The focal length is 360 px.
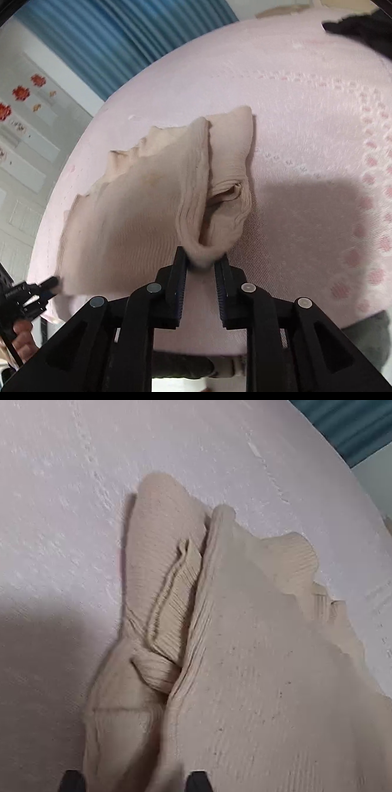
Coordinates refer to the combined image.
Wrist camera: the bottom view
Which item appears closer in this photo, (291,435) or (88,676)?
(88,676)

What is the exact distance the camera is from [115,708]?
0.148 m

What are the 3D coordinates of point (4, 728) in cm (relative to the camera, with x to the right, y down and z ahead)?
(-7.3, 4.8, 11.6)

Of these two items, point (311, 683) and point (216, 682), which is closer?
point (216, 682)

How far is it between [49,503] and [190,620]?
10.4 centimetres

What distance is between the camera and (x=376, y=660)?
0.467 metres

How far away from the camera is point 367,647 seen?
454 mm

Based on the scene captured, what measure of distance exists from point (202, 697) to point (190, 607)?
0.175ft

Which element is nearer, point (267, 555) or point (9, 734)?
point (9, 734)

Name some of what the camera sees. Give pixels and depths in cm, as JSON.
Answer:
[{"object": "beige knit sweater", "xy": [283, 705], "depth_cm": 21.1}]

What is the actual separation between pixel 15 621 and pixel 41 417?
17.6 centimetres

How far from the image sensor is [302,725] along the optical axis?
21.5 cm

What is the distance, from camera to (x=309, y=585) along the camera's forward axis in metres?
0.346

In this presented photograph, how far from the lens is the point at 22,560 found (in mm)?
160

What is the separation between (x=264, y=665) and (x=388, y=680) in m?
0.367

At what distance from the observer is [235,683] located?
19.2 cm

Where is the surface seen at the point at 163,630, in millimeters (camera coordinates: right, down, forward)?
(-16, 18, 182)

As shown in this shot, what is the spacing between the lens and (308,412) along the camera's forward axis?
192.4 cm
